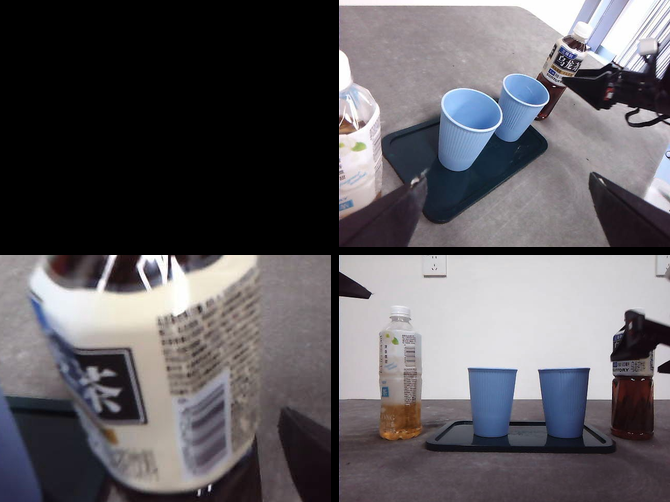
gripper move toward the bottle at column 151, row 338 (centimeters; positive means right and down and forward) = [0, -4, -4]
